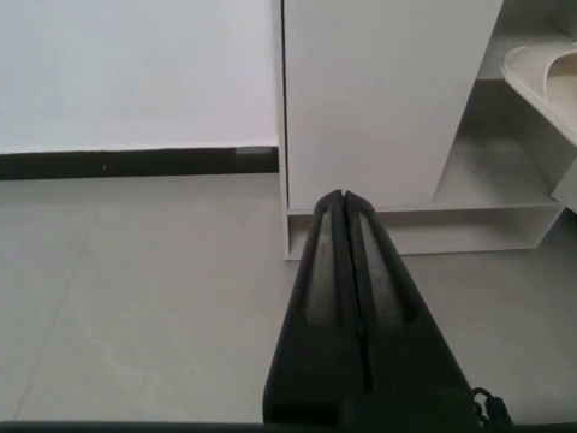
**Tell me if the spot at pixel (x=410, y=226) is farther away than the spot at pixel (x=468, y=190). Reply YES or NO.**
YES

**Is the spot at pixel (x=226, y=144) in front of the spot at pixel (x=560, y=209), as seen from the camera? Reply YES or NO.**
NO

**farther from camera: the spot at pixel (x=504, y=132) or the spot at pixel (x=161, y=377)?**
the spot at pixel (x=504, y=132)

